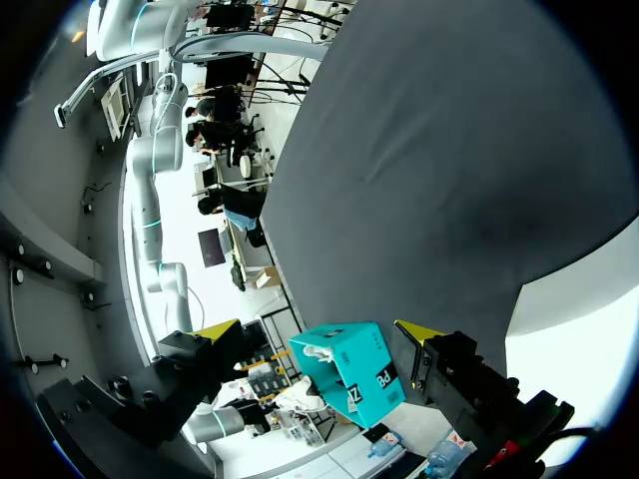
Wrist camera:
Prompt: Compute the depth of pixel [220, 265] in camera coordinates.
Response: 318.2 centimetres

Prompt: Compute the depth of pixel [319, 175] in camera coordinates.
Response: 58.7 centimetres

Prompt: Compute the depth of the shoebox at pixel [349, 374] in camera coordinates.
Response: 44.5 centimetres

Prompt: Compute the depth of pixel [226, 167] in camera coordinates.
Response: 332.4 centimetres

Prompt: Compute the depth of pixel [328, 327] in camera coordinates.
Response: 72.1 centimetres

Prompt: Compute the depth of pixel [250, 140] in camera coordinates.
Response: 322.5 centimetres

